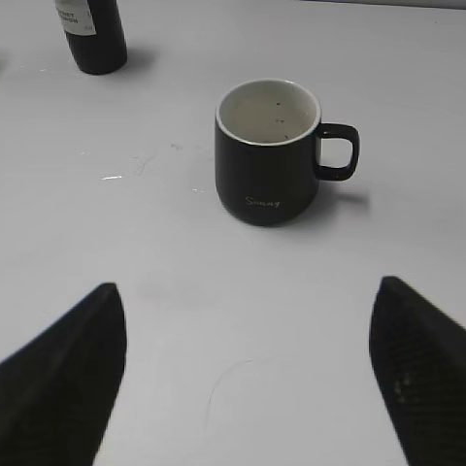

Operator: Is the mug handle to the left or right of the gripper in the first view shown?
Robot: Right.
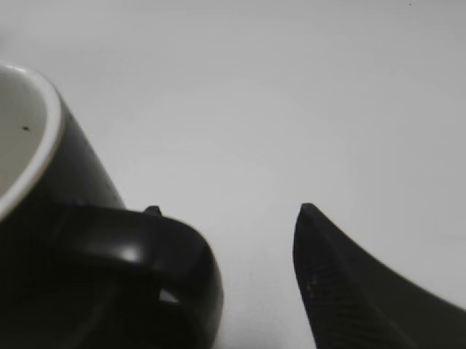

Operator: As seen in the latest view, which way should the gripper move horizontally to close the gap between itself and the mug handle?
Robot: Left.
